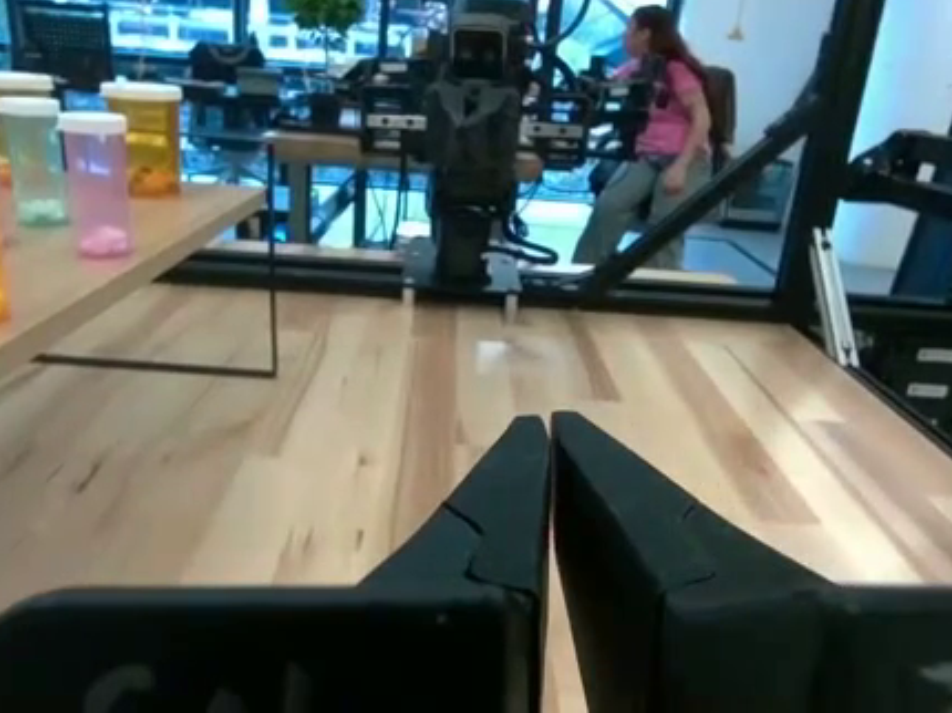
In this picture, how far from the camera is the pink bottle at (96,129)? 29.9 centimeters.
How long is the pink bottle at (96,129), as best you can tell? 6.2 centimeters.
